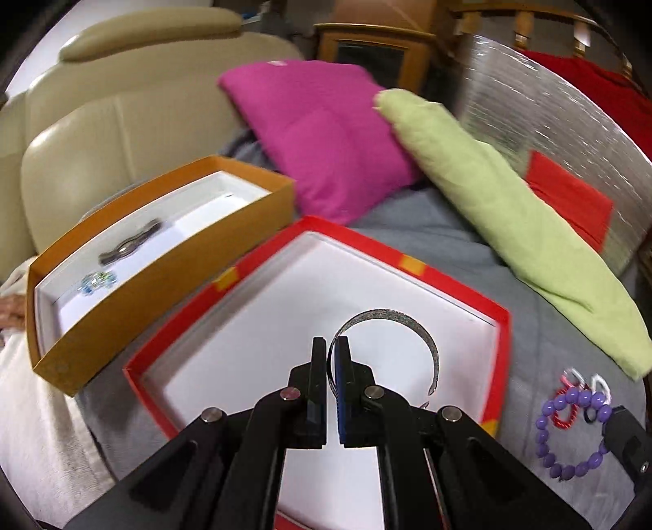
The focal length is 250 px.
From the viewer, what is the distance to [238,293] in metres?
0.235

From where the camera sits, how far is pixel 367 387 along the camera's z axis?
79mm

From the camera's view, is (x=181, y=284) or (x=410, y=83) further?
(x=410, y=83)

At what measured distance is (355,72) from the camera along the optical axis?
413mm

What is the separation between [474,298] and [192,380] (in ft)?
0.925

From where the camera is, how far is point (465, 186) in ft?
1.058

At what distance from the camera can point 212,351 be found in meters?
0.191

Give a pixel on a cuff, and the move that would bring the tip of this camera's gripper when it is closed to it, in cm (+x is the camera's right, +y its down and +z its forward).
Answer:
[407, 338], offset (7.6, 1.9, 8.7)

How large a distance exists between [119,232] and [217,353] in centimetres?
22.9

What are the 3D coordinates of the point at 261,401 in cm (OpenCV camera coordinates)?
(-2.1, 4.0, 7.4)

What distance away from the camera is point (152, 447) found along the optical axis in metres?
0.130

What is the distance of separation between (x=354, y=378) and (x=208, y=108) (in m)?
0.515

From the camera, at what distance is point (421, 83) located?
58.5cm

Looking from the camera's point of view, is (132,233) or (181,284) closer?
(181,284)

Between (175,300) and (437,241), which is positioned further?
(437,241)

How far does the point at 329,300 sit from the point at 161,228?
25.7 cm

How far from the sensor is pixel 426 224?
0.384m

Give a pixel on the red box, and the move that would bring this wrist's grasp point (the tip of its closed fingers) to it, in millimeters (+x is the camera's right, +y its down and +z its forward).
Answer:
(503, 326), offset (190, 15, 84)

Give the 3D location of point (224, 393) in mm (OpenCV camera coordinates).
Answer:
(-78, 88, 168)
